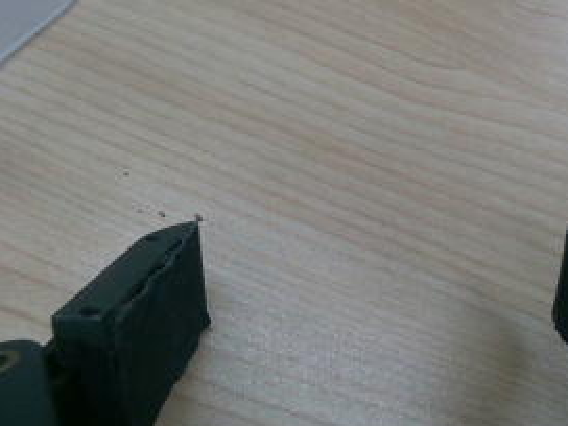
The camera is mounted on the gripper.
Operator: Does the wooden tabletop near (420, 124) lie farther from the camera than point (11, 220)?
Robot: yes
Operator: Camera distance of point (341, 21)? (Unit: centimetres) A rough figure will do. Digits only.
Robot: 15
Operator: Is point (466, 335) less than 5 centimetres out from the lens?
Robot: no
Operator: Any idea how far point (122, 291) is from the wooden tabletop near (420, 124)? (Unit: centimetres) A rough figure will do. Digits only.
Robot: 10
